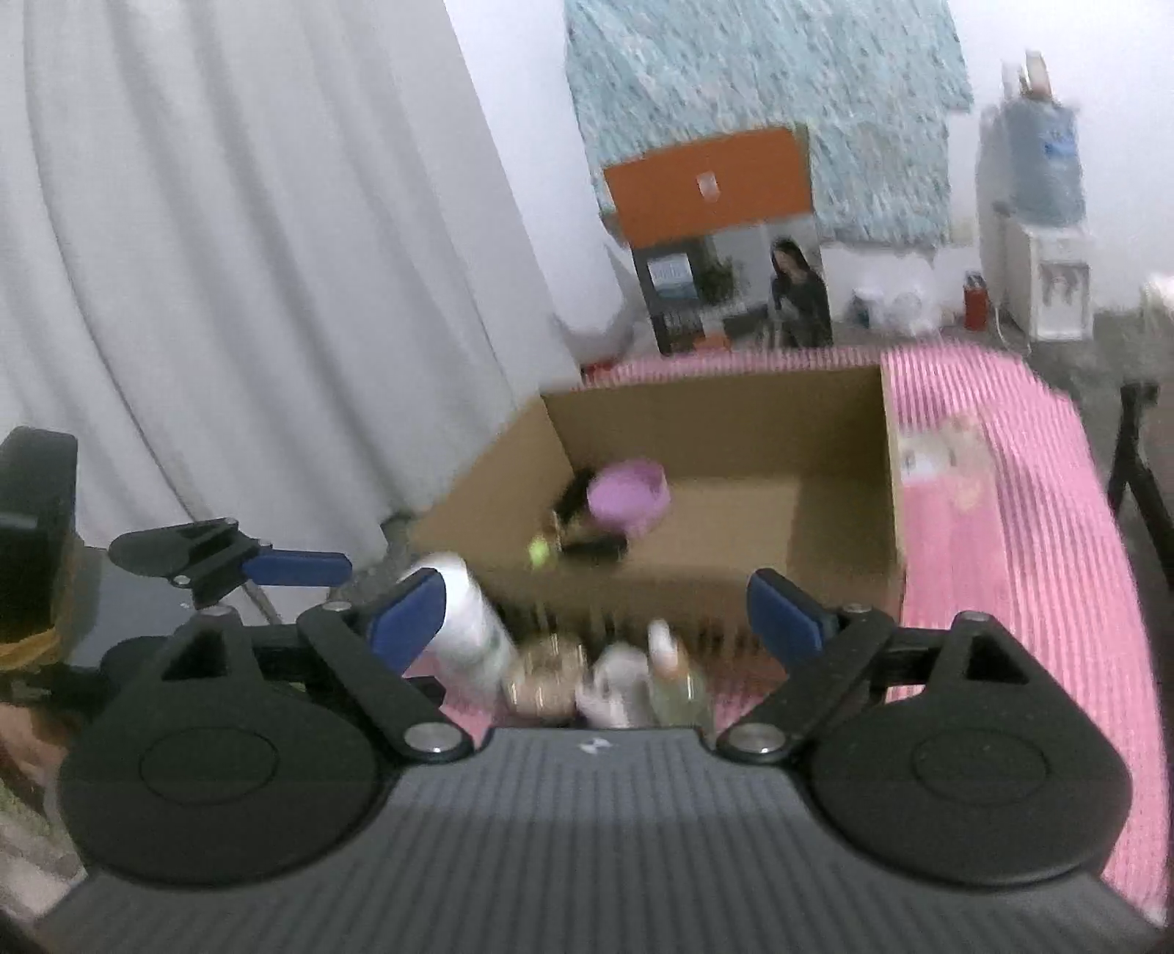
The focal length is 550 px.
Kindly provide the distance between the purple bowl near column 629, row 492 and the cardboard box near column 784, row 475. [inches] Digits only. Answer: 5.9
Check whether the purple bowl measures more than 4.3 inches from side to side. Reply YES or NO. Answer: NO
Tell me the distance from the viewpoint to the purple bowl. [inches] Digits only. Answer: 21.1
